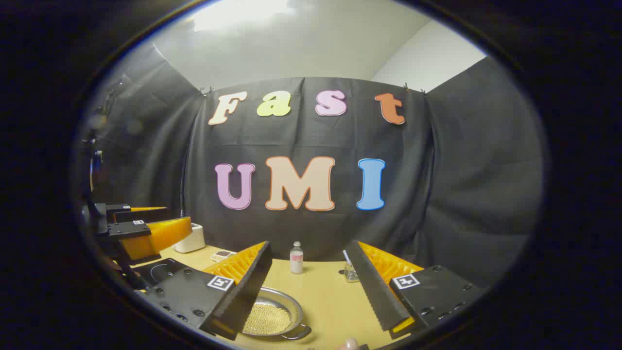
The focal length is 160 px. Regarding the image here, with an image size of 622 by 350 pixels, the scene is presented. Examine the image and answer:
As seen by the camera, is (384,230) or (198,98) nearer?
(384,230)

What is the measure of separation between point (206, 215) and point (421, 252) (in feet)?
4.482

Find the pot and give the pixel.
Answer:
(272, 316)

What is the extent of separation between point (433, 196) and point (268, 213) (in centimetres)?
96.0

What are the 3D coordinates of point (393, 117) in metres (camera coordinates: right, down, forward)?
(0.498, -0.421, 0.793)

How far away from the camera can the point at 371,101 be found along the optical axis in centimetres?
81.5

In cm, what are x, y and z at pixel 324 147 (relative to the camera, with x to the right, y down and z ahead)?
(7.2, -19.0, 81.5)

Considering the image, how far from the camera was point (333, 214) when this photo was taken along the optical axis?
79.1 cm

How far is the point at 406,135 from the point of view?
782 millimetres

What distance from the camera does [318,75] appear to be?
5.535 feet

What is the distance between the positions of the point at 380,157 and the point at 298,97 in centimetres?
64.2

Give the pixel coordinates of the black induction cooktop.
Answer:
[163, 272]

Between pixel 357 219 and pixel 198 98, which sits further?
pixel 198 98

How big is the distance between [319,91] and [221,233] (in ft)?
3.910

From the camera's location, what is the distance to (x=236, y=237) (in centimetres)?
81.2

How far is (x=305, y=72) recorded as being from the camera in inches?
64.46

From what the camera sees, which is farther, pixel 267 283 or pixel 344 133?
pixel 344 133

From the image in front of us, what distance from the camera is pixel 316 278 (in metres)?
0.579

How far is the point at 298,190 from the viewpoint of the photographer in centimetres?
80.9
